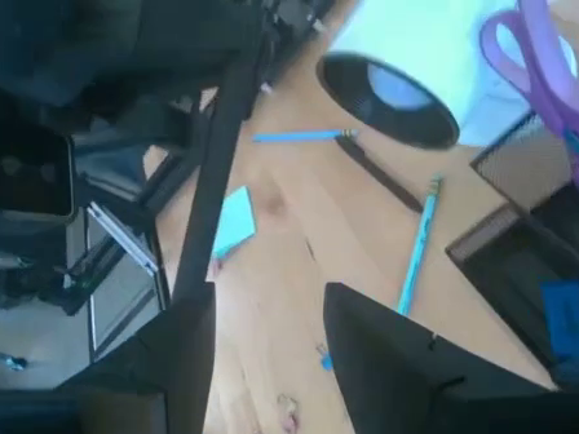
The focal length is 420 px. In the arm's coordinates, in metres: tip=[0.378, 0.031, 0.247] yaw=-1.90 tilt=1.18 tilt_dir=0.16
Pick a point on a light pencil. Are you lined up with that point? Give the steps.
Light pencil: pixel (418, 248)
Going straight down, the gripper lands at: (567, 418)
Offset right in the picture ~ -0.054 m
Offset up in the picture ~ 0.138 m
Picture right, in the arm's axes = (cos(yaw), sin(yaw)) = (cos(-1.90), sin(-1.90)) = (-0.323, -0.946)
Picture up, in the arm's axes = (-sin(yaw), cos(yaw)) = (0.946, -0.323)
Move = offset right * picture right + offset up * picture up = -0.054 * (-0.323, -0.946) + 0.138 * (0.946, -0.323) = (0.148, 0.007) m
Target = tip + move = (0.378, 0.031) + (0.148, 0.007) = (0.526, 0.038) m
Distance to move = sqrt(0.148**2 + 0.007**2) = 0.148 m
Lined up (within 0.02 m)? 0.148 >= 0.02, so no
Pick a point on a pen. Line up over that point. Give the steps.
Pen: pixel (297, 136)
Going straight down, the gripper lands at: (567, 418)
Offset right in the picture ~ -0.158 m
Offset up in the picture ~ 0.348 m
Picture right, in the arm's axes = (cos(yaw), sin(yaw)) = (cos(-1.90), sin(-1.90)) = (-0.323, -0.946)
Picture up, in the arm's axes = (-sin(yaw), cos(yaw)) = (0.946, -0.323)
Move = offset right * picture right + offset up * picture up = -0.158 * (-0.323, -0.946) + 0.348 * (0.946, -0.323) = (0.380, 0.037) m
Target = tip + move = (0.378, 0.031) + (0.380, 0.037) = (0.758, 0.068) m
Distance to move = sqrt(0.380**2 + 0.037**2) = 0.382 m
Already lined up (within 0.02 m)? 0.382 >= 0.02, so no
